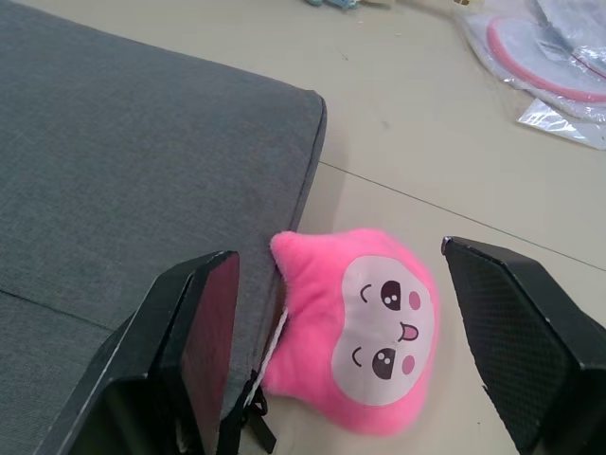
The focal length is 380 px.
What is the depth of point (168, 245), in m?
0.188
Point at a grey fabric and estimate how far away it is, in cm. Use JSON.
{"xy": [150, 158], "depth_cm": 21.5}
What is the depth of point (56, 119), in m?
0.214
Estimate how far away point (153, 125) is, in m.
0.230
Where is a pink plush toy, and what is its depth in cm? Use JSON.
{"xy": [354, 351], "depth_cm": 16.7}
